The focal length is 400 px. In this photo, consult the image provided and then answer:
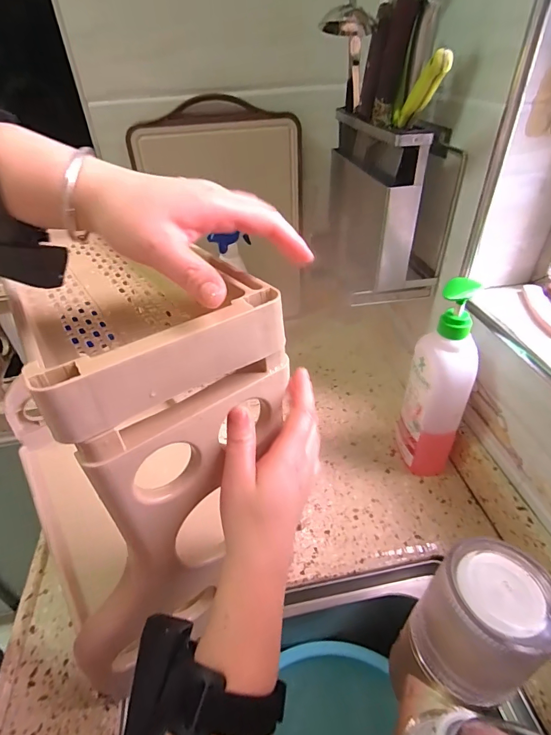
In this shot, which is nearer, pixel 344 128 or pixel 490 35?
pixel 490 35

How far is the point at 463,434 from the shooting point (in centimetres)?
56.8

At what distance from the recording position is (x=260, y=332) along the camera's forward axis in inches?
10.53

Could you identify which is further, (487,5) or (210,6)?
(210,6)

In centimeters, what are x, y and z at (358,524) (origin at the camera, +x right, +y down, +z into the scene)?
(10.9, 20.7, 52.5)

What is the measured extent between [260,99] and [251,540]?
2.366 ft

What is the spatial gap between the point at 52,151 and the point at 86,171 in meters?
0.023

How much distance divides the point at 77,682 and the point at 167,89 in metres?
0.829

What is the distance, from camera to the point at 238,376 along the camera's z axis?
296 millimetres

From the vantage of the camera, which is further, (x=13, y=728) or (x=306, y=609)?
(x=306, y=609)

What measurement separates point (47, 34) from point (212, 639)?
1227mm

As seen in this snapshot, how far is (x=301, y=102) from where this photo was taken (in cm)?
69.8

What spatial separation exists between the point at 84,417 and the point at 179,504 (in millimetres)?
111

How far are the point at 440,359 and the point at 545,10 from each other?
1.136ft

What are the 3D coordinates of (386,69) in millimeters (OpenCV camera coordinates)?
(139, -373, 499)

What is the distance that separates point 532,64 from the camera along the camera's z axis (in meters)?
0.399

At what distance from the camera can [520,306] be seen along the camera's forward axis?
51.9 cm

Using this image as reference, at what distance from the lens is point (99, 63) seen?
62.7 centimetres

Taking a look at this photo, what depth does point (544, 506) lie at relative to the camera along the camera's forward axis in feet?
1.479

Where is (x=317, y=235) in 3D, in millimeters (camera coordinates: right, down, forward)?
(85, -266, 799)

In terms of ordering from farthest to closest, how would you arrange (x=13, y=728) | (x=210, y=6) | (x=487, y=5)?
(x=210, y=6)
(x=487, y=5)
(x=13, y=728)

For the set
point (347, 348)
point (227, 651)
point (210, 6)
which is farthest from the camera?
point (347, 348)

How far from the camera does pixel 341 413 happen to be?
68.2cm
